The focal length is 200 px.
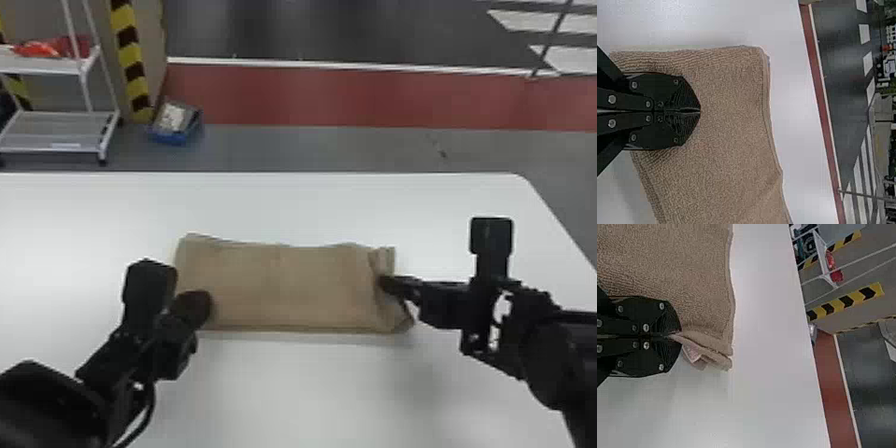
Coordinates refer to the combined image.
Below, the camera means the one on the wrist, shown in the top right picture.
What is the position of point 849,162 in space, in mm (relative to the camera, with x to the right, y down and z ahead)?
(1783, 882, 3352)

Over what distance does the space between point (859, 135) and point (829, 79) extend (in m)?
1.824

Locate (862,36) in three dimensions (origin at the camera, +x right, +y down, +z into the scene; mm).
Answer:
(2744, -1795, 4567)

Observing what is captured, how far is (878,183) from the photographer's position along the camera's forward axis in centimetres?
526.3

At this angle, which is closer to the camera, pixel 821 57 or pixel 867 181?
pixel 821 57

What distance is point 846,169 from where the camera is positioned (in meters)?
3.223

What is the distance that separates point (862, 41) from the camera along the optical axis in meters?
4.605

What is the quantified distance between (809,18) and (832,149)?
1789 mm

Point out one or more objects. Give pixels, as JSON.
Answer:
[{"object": "towel", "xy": [724, 126]}]

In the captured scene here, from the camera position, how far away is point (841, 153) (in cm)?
304.7

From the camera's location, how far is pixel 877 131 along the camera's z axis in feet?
18.031

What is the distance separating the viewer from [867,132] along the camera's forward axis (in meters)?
4.476

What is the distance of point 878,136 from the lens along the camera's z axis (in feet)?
18.150

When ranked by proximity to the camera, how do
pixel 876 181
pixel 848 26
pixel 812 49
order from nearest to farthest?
pixel 812 49, pixel 848 26, pixel 876 181

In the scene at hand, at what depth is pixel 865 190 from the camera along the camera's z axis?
160.60 inches

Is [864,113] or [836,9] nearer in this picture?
[836,9]

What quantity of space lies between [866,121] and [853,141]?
49.44 inches

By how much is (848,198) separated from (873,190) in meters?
1.998
